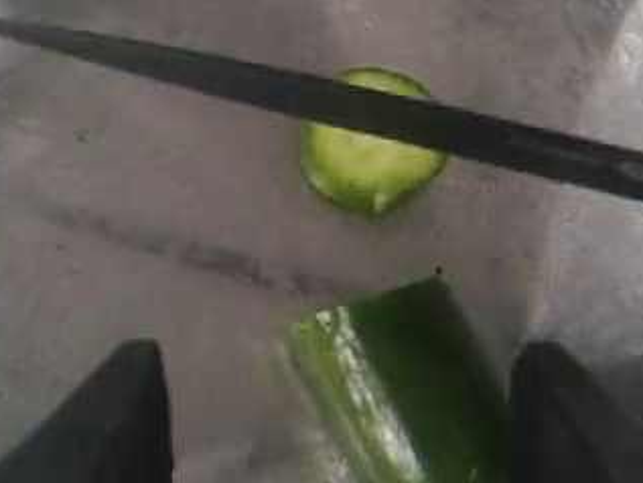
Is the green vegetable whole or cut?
Cut
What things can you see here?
A dark blade, a round green slice, a larger green vegetable piece, a greyish surface and dark gripper fingers
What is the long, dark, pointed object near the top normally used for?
It looks like a knife blade, which is normally used for cutting food.
Checking: how far is the spot at (37, 45) from the vegetable at (414, 406)? (Unit: centimetres) Return JSON.
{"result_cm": 9.3}
I'm trying to tell which is farther from the camera, the vegetable at (414, 406) or the round slice at (370, 145). Return JSON.
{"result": "round slice"}
